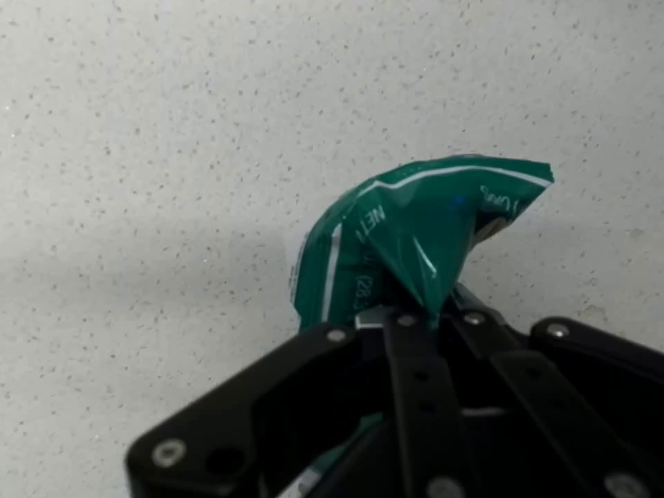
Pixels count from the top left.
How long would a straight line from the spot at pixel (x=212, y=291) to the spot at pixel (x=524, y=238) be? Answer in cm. ~20.9 centimeters
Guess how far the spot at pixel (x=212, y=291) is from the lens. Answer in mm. ~318 millimeters
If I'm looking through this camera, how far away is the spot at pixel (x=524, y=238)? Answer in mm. ~342 millimeters
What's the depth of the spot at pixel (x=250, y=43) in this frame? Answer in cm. ~27.7 centimeters
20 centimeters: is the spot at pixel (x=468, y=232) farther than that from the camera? nope
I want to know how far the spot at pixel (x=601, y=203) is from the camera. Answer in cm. ~34.2 centimeters
